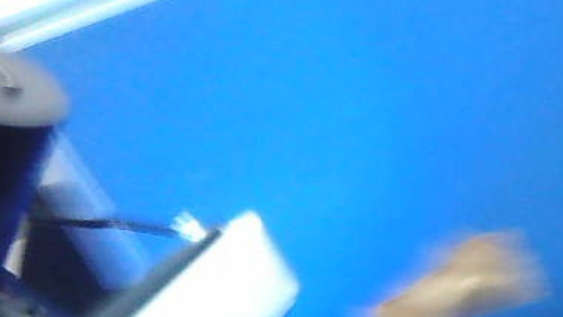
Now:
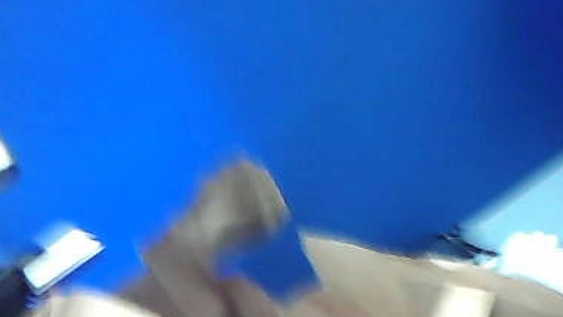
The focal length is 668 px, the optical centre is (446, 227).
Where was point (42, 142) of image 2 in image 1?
[190, 180]
